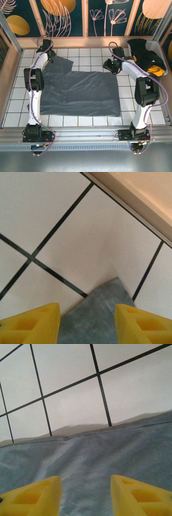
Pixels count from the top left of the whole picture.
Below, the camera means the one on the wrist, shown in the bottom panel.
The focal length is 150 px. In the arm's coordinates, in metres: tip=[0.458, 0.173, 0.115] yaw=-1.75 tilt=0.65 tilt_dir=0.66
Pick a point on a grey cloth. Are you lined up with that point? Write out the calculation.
Grey cloth: pixel (112, 450)
Spot straight below the gripper: (124, 453)
Offset right in the image ≈ -0.015 m
Offset up in the image ≈ 0.002 m
Image right, in the arm's axes = (cos(yaw), sin(yaw)) = (cos(-1.75), sin(-1.75)) = (-0.178, -0.984)
Image up, in the arm's axes = (-sin(yaw), cos(yaw)) = (0.984, -0.178)
Move = offset right × image right + offset up × image up = -0.015 × (-0.178, -0.984) + 0.002 × (0.984, -0.178) = (0.005, 0.014) m
New position = tip + move = (0.458, 0.173) + (0.005, 0.014) = (0.463, 0.187) m
Distance to move = √(0.005² + 0.014²) = 0.015 m
Lined up (within 0.02 m)? 0.015 < 0.02, so yes
